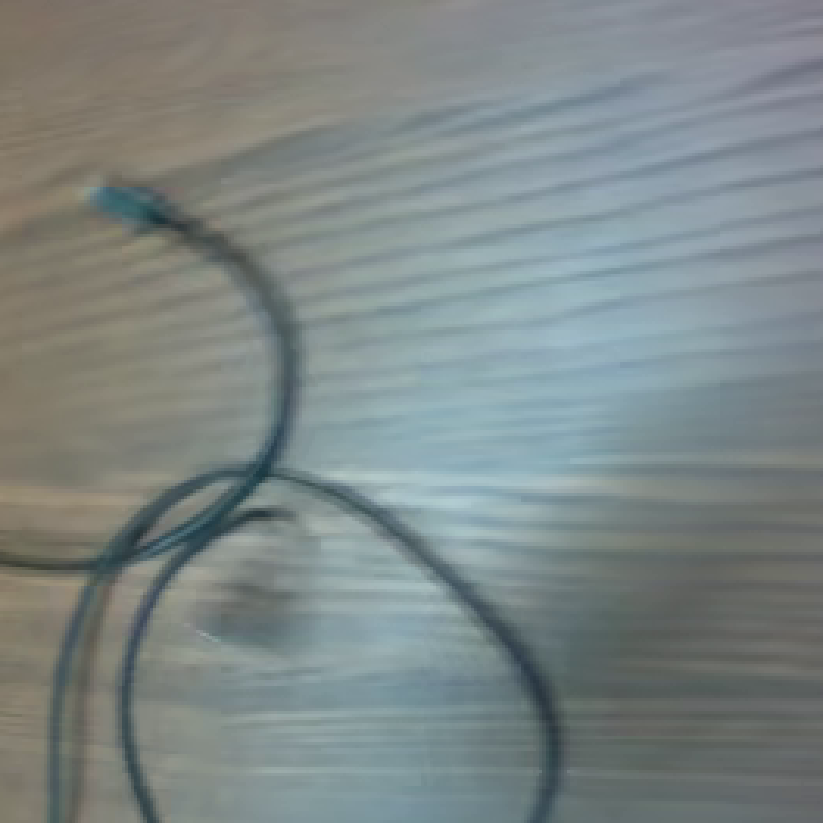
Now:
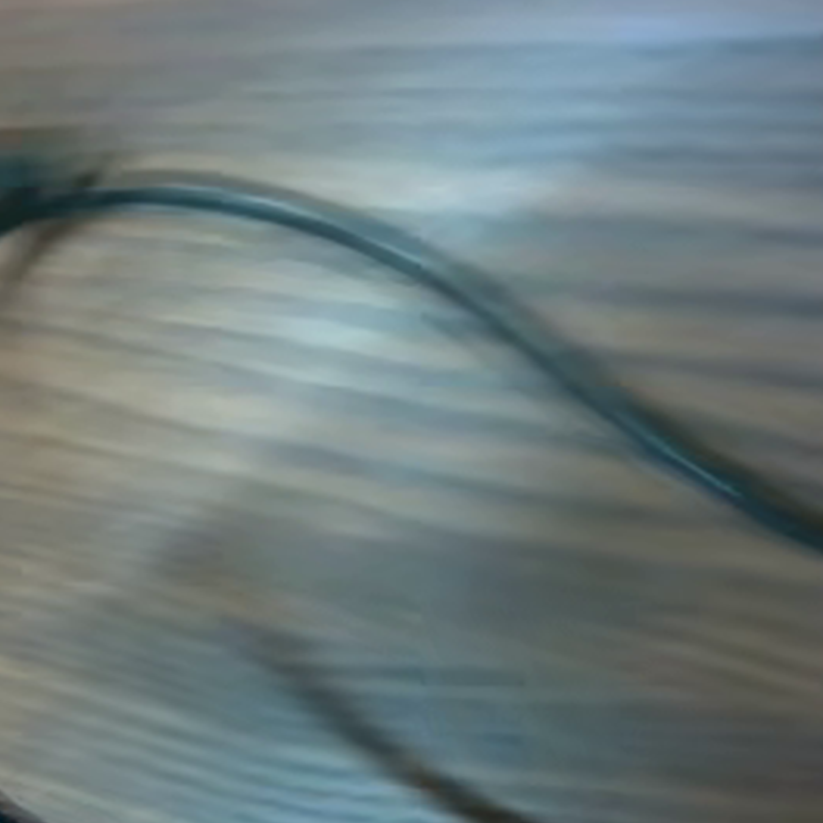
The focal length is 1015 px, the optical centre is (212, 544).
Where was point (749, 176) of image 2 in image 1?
[383, 463]
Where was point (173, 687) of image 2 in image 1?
[194, 694]
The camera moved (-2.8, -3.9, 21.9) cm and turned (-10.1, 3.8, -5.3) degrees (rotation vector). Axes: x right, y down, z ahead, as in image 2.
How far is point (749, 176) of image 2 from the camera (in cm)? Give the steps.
Match in image 1: (383, 463)
Lens distortion: small
Without the rotation = (383, 463) rotated by (10.1, -3.8, 5.3) degrees = (334, 294)
Parallax in x = 334 - 749 = -415 px
Pixels from centre = 334 - 212 = 122 px
Depth = (focal length × move right - pixels from centre × move ahead) / parallax = (1015 × (-2.8) - 122 × 21.9) / (-415) = (-2842 - 2671.8) / (-415) = -5513.8 / (-415) = 13.3 cm
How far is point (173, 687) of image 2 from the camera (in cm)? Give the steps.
Match in image 1: (194, 694)
Lens distortion: small
Without the rotation = (194, 694) rotated by (10.1, -3.8, 5.3) degrees = (121, 509)
Parallax in y = 509 - 687 = -178 px
Pixels from centre = 509 - 544 = -35 px
Depth = (focal length × move down - pixels from centre × move ahead) / parallax = (1015 × (-3.9) - (-35) × 21.9) / (-178) = (-3958.5 - (-766.5)) / (-178) = -3192 / (-178) = 17.9 cm
